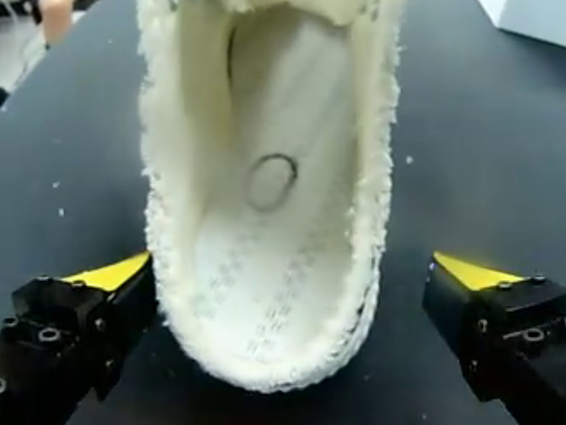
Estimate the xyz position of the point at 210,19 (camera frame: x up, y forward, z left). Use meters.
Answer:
(0.082, 0.140, 0.032)

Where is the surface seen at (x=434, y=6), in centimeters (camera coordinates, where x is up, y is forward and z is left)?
(18.7, 27.9, -14.3)

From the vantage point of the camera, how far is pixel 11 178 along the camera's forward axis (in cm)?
16.8

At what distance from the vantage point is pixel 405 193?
0.172 metres

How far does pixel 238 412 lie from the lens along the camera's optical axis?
0.121m

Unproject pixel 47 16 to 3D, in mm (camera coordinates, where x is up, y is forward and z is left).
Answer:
(608, 911, 817)

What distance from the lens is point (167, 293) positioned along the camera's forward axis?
10.2 centimetres

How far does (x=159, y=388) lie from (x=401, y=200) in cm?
13.6

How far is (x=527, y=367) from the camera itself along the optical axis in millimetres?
56

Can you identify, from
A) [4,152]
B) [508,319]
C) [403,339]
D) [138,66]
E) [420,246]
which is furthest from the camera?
[138,66]

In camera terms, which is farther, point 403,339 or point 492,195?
point 492,195

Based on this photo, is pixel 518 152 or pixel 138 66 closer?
pixel 518 152

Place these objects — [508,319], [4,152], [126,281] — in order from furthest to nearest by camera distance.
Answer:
[4,152]
[126,281]
[508,319]

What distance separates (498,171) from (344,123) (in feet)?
0.306

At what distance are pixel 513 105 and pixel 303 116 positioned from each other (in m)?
0.153

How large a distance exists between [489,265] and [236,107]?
0.150m

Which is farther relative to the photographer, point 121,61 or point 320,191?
point 121,61

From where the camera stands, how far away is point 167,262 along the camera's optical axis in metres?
0.102

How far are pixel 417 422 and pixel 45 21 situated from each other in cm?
139.0

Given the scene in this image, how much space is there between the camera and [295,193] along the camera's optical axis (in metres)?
0.157

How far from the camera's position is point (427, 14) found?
26.8 centimetres

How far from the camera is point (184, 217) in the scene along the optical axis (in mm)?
121

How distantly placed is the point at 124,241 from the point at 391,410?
5.17 inches
